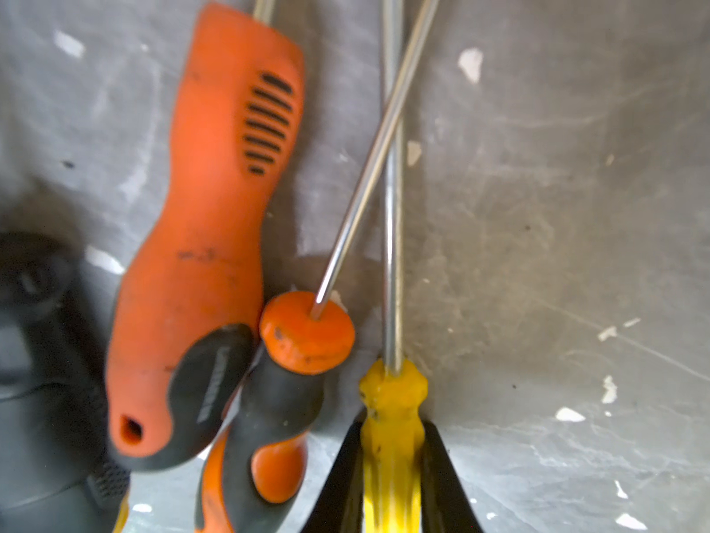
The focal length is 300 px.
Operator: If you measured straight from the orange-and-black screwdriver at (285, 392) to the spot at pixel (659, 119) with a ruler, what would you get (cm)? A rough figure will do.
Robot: about 10 centimetres
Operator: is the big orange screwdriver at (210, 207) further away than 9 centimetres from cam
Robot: no
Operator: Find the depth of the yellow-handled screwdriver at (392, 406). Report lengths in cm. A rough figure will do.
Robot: about 8 centimetres
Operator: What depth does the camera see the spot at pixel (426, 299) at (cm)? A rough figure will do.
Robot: about 8 centimetres
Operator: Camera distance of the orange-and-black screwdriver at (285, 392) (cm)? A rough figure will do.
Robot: about 7 centimetres
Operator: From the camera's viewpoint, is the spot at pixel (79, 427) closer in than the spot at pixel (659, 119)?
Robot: no
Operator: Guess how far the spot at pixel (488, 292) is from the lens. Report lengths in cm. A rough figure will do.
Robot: about 8 centimetres
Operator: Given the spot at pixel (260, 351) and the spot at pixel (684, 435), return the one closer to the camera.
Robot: the spot at pixel (260, 351)
